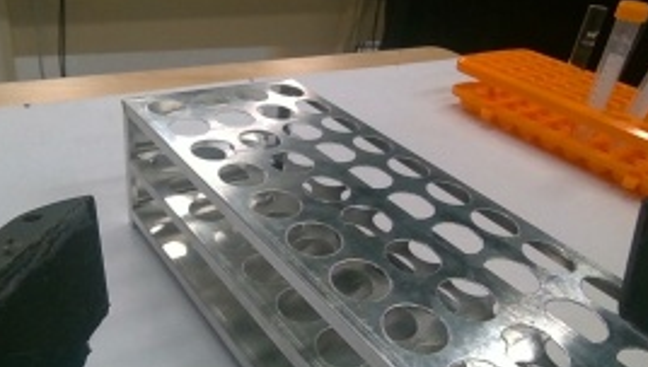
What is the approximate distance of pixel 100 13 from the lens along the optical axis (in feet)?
4.912

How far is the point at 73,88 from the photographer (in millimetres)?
484

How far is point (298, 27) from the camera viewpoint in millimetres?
1896

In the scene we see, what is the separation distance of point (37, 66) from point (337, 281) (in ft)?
5.203

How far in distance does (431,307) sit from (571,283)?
0.056 metres

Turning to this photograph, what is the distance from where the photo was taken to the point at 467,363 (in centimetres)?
13.7

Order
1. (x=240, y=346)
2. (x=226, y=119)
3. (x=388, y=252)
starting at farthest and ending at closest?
(x=226, y=119) → (x=240, y=346) → (x=388, y=252)

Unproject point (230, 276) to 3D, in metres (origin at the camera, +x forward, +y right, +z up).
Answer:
(0.200, -0.036, -0.036)

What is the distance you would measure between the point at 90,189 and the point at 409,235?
209 millimetres

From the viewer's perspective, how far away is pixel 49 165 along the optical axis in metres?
0.323

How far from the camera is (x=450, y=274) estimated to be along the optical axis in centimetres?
17.0

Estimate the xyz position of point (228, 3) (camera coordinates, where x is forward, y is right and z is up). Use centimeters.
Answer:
(170.5, -30.9, 58.0)

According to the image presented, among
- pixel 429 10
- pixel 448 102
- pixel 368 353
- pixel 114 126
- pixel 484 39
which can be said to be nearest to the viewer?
pixel 368 353

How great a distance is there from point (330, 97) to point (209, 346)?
323 millimetres

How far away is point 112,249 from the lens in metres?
0.265

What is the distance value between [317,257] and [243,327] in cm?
7.0

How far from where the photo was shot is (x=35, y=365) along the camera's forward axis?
0.067 metres

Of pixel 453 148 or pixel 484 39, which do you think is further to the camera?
pixel 484 39

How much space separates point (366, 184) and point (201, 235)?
73 mm

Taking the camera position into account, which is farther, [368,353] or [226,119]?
[226,119]

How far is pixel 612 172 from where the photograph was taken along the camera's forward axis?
0.425m

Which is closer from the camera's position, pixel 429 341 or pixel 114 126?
pixel 429 341

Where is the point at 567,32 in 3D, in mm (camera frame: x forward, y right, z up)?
(1272, 574, 357)
